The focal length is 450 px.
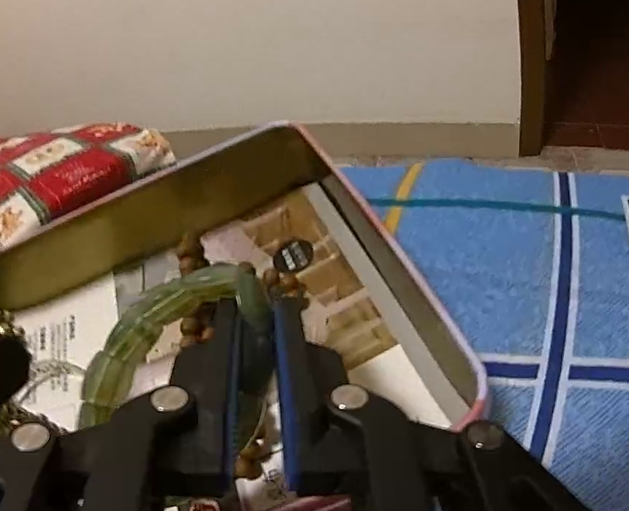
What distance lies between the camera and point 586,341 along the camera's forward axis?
0.444ft

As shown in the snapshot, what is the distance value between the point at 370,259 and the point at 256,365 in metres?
0.083

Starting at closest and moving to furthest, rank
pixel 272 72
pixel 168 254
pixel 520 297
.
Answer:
pixel 520 297
pixel 168 254
pixel 272 72

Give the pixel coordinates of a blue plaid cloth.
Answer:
(628, 358)

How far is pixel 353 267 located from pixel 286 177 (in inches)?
2.27

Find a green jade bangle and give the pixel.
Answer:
(161,322)

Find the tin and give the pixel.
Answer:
(402,285)

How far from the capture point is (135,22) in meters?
1.164

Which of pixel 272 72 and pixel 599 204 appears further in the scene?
pixel 272 72

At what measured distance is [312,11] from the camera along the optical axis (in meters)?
1.037

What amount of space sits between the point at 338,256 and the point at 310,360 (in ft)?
0.317

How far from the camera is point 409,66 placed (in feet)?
3.588

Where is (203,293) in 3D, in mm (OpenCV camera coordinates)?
(-31, 11, 125)

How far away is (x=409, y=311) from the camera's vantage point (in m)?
0.154

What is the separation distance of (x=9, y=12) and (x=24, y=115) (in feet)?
1.716

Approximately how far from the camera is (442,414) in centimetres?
13.5

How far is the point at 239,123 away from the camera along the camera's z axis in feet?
4.542

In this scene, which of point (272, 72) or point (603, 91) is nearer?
point (272, 72)

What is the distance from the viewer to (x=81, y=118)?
5.063 feet

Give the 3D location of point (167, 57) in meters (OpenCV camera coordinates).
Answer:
(-0.451, -0.616, 1.244)
